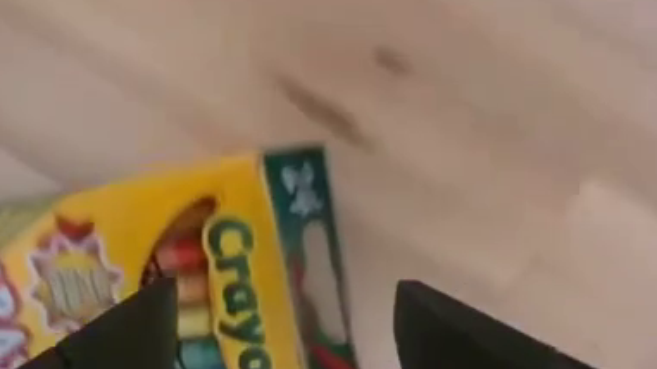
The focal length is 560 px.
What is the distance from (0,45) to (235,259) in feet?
0.264

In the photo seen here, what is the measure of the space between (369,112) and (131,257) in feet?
0.218

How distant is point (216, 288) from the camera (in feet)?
0.405

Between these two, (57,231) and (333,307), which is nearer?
(57,231)

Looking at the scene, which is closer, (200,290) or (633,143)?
(200,290)

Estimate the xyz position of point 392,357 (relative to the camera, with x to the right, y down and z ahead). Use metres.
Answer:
(0.016, 0.045, 0.147)

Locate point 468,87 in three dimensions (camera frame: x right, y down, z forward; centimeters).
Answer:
(3.3, -2.3, 14.2)

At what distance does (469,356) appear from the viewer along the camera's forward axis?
80 mm

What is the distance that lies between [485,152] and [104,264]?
0.095m

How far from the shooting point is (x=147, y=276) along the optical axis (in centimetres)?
12.0

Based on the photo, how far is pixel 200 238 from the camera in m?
0.122

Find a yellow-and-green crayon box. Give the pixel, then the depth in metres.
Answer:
(235, 331), 0.125 metres

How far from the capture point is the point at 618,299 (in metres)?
0.150

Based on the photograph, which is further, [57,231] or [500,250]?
[500,250]

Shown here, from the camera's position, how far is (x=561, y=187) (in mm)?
146

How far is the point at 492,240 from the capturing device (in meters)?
0.146

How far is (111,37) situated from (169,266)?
0.194 ft

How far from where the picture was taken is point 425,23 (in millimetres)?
139
